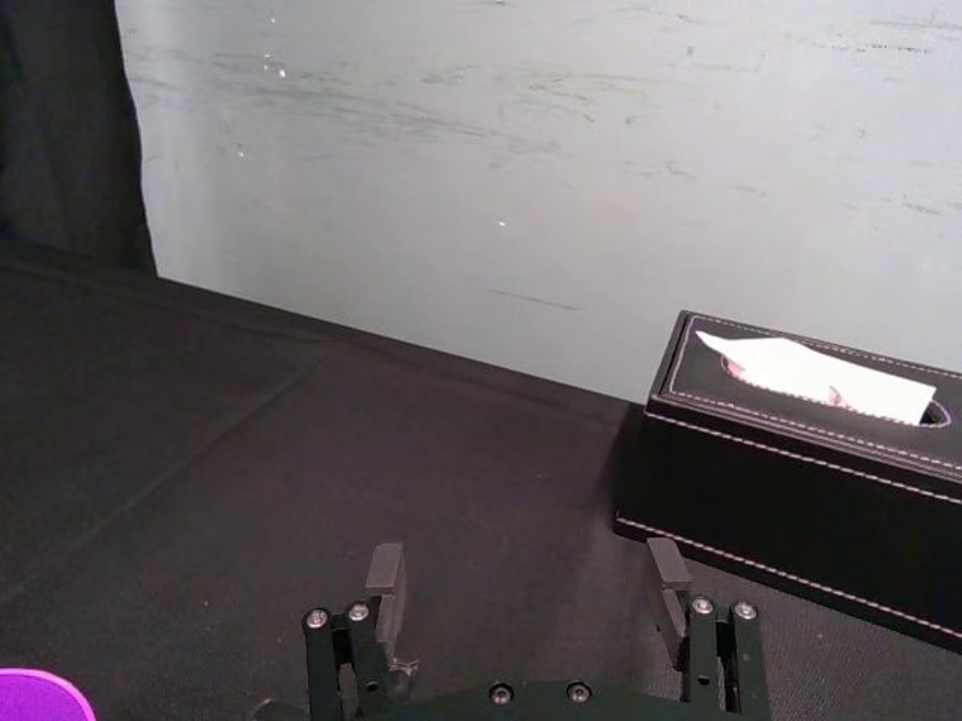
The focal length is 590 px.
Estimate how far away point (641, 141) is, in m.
0.626
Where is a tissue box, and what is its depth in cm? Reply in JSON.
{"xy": [830, 503], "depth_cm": 28.3}
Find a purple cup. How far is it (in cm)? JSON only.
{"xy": [32, 694], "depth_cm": 16.2}
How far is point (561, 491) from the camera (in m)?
0.374
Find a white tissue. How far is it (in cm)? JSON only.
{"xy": [776, 364], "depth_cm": 32.7}
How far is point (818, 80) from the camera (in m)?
0.544
